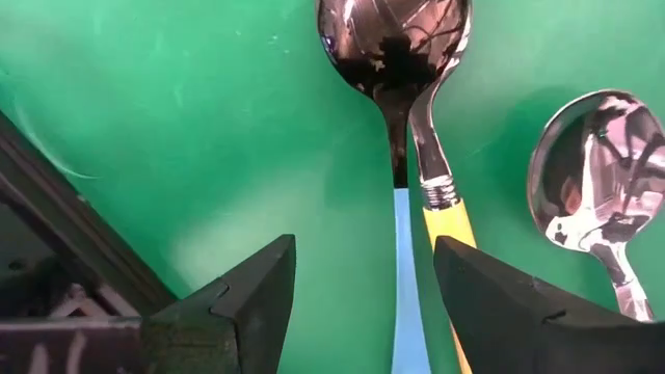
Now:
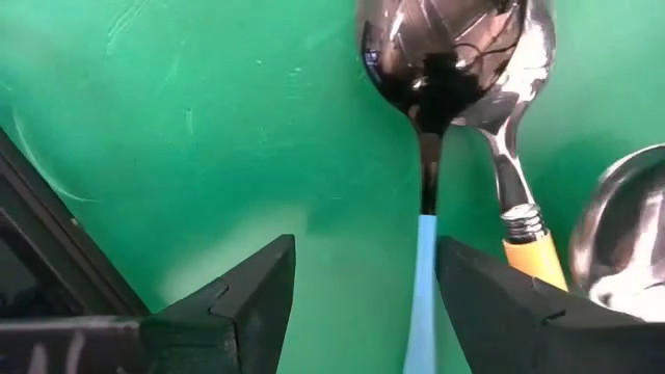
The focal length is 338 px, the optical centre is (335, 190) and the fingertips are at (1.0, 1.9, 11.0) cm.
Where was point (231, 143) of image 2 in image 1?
[218, 113]
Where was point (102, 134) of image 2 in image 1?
[97, 113]
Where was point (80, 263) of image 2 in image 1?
[90, 235]
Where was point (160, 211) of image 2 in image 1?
[161, 183]
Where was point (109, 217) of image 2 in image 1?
[113, 192]
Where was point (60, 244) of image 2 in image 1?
[70, 219]
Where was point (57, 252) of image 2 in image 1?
[68, 226]
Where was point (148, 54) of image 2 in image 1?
[132, 33]
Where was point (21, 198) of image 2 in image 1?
[29, 178]
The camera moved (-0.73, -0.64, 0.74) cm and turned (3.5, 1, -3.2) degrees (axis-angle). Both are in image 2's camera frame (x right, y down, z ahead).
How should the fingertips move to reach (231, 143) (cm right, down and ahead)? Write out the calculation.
Match in image 1: (218, 113)
Lens distortion: small
Without the rotation = (218, 113) rotated by (-3.5, -1, 3.2) degrees = (217, 128)
Parallax in y = 128 - 143 = -15 px
Pixels from centre = 128 - 190 = -62 px
Depth = (focal length × move down - pixels from centre × move ahead) / parallax = (338 × (-0.64) - (-62) × 0.74) / (-15) = (-216.32 - (-45.88)) / (-15) = -170.44 / (-15) = 11.4 cm
Right of the camera = (x - centre x) × depth / focal length = (231 - 335) × 11.4 / 338 = -3.5 cm
Down from the camera = (y - centre y) × depth / focal length = (143 - 190) × 11.4 / 338 = -1.6 cm
From the fingertips = (right, down, depth) - fingertips = (-3.5, -1.6, 11.4) - (1.0, 1.9, 11.0) = (-4.5, -3.5, 0.4) cm
Would closing now pinch that exact spot? no
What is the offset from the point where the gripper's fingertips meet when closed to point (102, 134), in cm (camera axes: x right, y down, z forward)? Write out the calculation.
Match in image 1: (97, 113)
Lens distortion: small
Without the rotation = (97, 113) rotated by (-3.5, -1, 3.2) degrees = (95, 120)
Parallax in y = 120 - 134 = -14 px
Pixels from centre = 120 - 190 = -70 px
Depth = (focal length × move down - pixels from centre × move ahead) / parallax = (338 × (-0.64) - (-70) × 0.74) / (-14) = (-216.32 - (-51.8)) / (-14) = -164.52 / (-14) = 11.8 cm
Right of the camera = (x - centre x) × depth / focal length = (102 - 335) × 11.8 / 338 = -8.1 cm
Down from the camera = (y - centre y) × depth / focal length = (134 - 190) × 11.8 / 338 = -2.0 cm
From the fingertips = (right, down, depth) - fingertips = (-8.1, -2.0, 11.8) - (1.0, 1.9, 11.0) = (-9.1, -3.9, 0.8) cm
Would closing now pinch that exact spot? no
